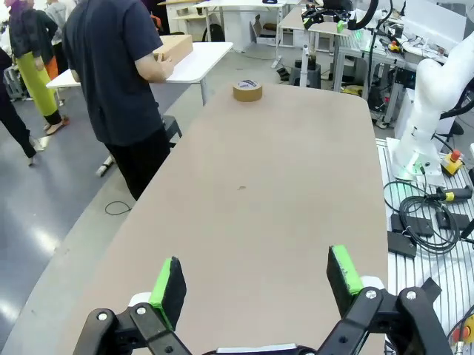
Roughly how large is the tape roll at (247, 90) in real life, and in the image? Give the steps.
Physical size ~ 10.7 cm
Edge pixels: (233, 90), (262, 90)
Size in pixels = 262 - 233 = 29 px
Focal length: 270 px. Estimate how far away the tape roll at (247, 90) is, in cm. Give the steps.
Depth = focal length * physical size / size in pixels = 270 * 10.7 / 29 = 99.6 cm
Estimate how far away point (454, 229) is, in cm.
64.2
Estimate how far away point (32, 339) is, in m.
1.07
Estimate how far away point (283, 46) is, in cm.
406.6
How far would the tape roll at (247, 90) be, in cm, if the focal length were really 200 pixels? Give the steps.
Depth = focal length * physical size / size in pixels = 200 * 10.7 / 29 = 73.8 cm
